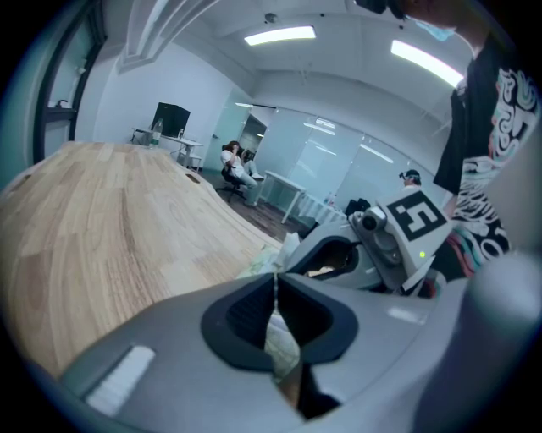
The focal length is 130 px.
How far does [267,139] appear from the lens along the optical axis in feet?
10.41

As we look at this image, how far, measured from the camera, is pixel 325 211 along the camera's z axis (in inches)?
76.66

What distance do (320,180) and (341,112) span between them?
5.674 ft

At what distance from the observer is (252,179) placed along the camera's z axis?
2325mm

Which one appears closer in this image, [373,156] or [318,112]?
[373,156]

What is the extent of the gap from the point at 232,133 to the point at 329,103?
107.42 inches

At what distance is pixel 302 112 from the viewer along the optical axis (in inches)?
105.68

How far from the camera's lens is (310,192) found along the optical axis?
280.0 centimetres

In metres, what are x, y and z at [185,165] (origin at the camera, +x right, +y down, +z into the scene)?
(-1.592, -0.835, 1.970)

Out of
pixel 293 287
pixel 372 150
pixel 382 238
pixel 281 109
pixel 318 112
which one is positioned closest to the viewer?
pixel 293 287

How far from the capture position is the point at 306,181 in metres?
2.83

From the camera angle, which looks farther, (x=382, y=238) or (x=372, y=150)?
(x=372, y=150)

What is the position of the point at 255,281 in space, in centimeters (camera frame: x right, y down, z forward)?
(-1.4, 5.4, 9.1)

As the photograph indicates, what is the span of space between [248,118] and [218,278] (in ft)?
14.84

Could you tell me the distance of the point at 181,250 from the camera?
196 millimetres

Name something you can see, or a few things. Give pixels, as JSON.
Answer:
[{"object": "table", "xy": [109, 227]}]

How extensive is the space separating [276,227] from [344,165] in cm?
194.0

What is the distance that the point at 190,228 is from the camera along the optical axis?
25.6 cm
